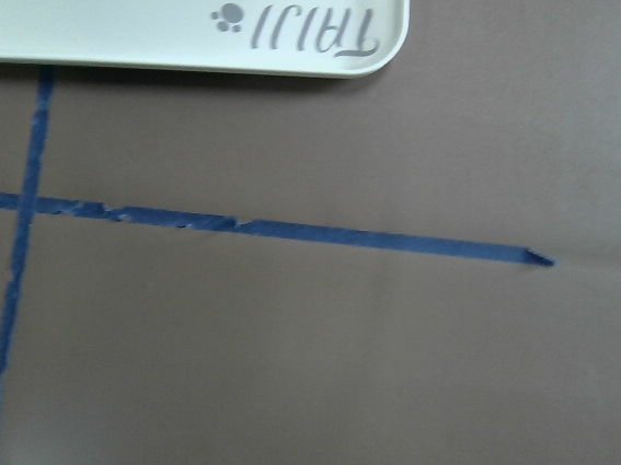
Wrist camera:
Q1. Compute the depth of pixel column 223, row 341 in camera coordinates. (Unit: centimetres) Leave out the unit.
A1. 30.1

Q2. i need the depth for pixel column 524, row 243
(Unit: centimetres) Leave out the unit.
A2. 30.9

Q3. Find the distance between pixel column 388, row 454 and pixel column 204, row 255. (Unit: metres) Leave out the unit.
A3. 0.160

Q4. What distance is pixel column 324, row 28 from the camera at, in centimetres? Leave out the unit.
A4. 31.4

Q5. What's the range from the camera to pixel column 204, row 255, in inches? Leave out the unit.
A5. 12.0

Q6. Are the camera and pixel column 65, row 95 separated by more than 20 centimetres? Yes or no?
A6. yes

